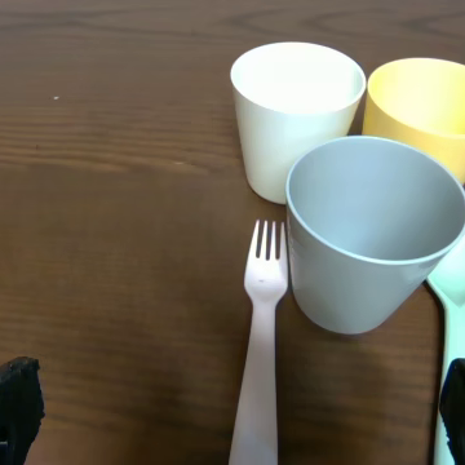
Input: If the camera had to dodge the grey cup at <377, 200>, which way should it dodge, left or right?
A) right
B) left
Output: B
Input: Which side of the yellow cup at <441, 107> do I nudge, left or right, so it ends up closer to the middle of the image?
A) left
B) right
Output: B
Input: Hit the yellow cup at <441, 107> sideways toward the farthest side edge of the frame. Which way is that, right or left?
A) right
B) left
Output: B
